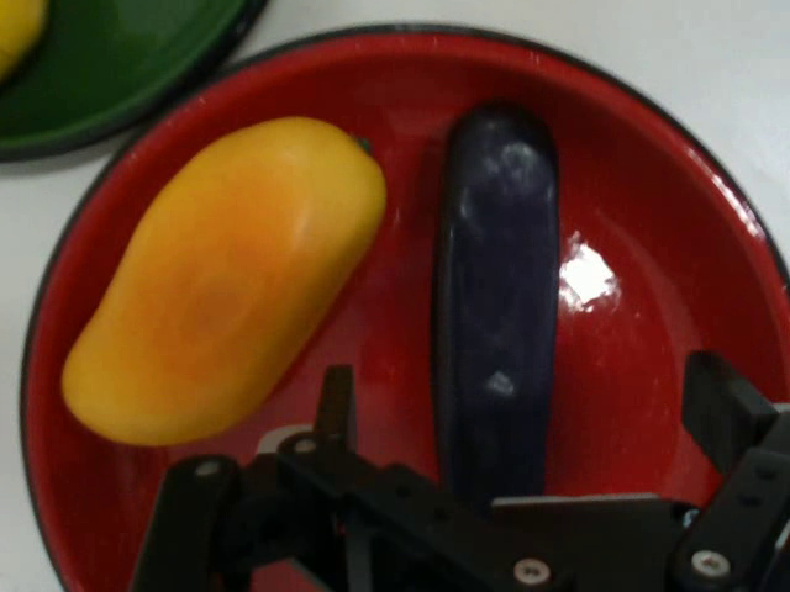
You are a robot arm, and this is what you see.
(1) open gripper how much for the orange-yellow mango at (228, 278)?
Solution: 0.06m
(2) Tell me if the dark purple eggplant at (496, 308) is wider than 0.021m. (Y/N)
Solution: Y
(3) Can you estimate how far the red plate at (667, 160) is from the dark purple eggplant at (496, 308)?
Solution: 0.07m
